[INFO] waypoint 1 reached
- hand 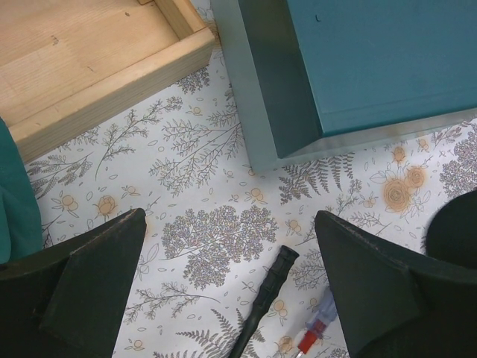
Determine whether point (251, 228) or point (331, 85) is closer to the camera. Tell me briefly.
Looks like point (331, 85).
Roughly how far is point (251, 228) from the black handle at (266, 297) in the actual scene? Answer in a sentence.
They're about 0.077 metres apart.
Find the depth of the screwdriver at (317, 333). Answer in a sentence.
It's roughly 0.312 metres from the lens.
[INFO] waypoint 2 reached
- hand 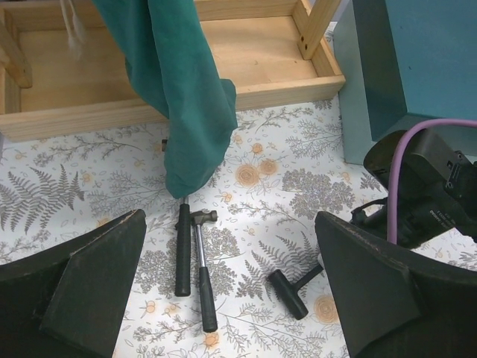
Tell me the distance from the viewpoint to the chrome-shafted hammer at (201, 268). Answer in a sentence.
It's about 0.396 metres away.
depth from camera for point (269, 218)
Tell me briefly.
0.468 metres.
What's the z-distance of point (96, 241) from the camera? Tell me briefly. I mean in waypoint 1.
Looks like 0.099 metres.
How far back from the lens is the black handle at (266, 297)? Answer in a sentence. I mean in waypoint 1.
Its depth is about 0.319 metres.
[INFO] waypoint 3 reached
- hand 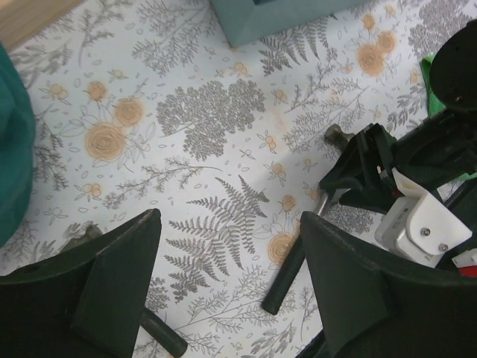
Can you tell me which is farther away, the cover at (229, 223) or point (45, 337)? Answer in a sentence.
That's the cover at (229, 223).
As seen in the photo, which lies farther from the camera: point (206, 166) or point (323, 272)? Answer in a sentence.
Point (206, 166) is farther.
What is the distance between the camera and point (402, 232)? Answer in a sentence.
I'd say 0.207 metres.
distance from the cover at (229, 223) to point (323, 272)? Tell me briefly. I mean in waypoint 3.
Around 0.228 metres.
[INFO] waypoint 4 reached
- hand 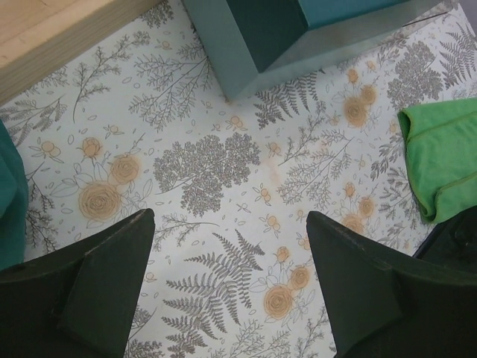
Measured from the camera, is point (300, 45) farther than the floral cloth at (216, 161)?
no
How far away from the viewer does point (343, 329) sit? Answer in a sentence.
It's 0.102 metres away.
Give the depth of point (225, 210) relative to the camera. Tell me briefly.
0.342 metres from the camera.
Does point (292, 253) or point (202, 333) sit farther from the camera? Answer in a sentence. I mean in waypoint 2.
Point (292, 253) is the farther one.
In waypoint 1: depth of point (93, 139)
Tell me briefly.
0.312 metres, roughly.
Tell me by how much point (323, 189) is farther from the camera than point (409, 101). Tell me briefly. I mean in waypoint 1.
Close to 0.155 metres.
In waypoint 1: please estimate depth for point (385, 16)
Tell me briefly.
0.216 metres from the camera.
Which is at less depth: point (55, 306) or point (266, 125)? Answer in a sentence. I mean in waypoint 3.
Point (55, 306) is in front.
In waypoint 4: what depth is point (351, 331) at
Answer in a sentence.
It's roughly 0.096 metres from the lens.
